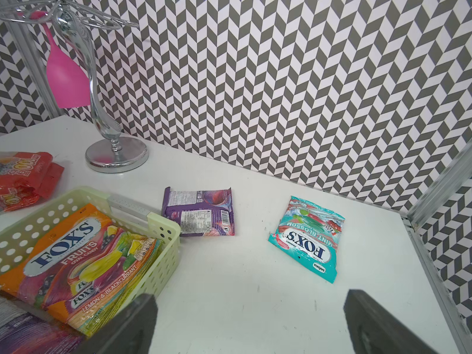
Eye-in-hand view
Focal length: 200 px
Prompt: Scanning the photo from its right edge to its left, does the centre come after or before the basket at (6,256)?
Response: Before.

Prompt: After a quarter turn to the left, which edge would the basket at (6,256) be closer to, the top or bottom?
Response: Bottom.

